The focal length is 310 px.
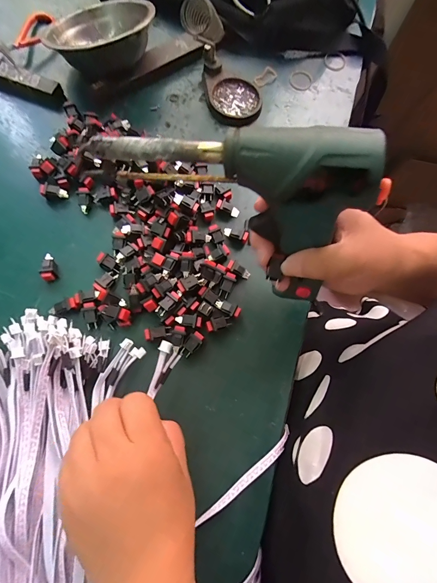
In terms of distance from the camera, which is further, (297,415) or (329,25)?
(329,25)

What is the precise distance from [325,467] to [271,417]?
88 mm

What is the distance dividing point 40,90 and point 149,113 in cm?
12.2

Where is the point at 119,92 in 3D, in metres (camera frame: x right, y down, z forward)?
(-0.120, -0.240, 0.372)

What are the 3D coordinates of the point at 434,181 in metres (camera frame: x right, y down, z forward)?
(0.572, -0.292, 0.815)

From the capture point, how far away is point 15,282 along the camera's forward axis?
0.308m

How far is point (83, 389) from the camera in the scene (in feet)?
0.858

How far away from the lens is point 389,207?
3.002ft

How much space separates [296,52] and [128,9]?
0.221m

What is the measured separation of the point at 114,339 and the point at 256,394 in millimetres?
146

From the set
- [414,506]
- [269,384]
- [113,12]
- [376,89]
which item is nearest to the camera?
[414,506]

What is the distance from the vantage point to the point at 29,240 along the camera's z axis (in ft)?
1.063

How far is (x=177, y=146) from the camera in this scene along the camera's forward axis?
0.607 ft

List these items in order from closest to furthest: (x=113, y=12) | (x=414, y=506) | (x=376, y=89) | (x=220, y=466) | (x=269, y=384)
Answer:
(x=414, y=506), (x=220, y=466), (x=269, y=384), (x=113, y=12), (x=376, y=89)

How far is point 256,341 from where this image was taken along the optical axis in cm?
30.8

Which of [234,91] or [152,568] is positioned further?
[234,91]

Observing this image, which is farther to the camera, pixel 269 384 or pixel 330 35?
pixel 330 35

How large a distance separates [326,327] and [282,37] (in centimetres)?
38.7

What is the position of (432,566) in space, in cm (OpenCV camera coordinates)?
(9.7, 12.5, 13.9)

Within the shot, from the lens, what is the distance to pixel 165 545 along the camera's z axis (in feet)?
0.588

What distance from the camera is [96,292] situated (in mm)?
298

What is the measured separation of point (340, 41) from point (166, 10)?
24.0 cm

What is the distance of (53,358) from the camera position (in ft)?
0.831
